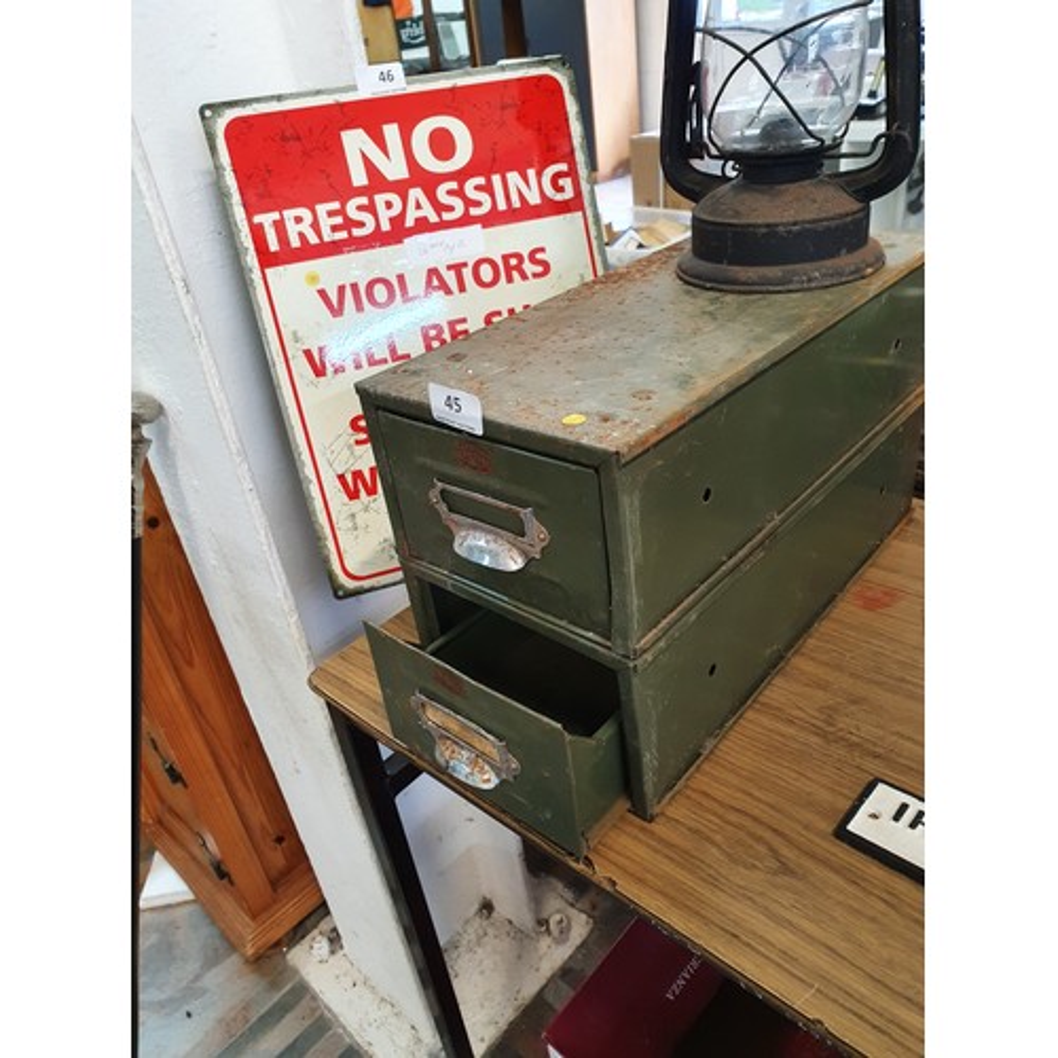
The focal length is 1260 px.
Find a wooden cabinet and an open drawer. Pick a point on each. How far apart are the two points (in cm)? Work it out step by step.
Wooden cabinet: at (208, 762), depth ≈ 125.6 cm
Open drawer: at (511, 720), depth ≈ 74.5 cm
Gap in the image plane ≈ 33.2 cm
Depth gap = 125.6 − 74.5 = 51.1 cm
Straight-line distance = √(gap in the image plane² + depth gap²) = √(33.2² + 51.1²) = 60.9 cm
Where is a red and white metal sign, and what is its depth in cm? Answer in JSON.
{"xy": [396, 250], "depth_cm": 94.4}
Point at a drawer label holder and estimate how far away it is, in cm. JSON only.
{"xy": [487, 534], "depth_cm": 76.7}
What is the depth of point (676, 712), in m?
0.786
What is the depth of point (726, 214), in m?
0.871
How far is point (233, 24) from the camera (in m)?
0.849
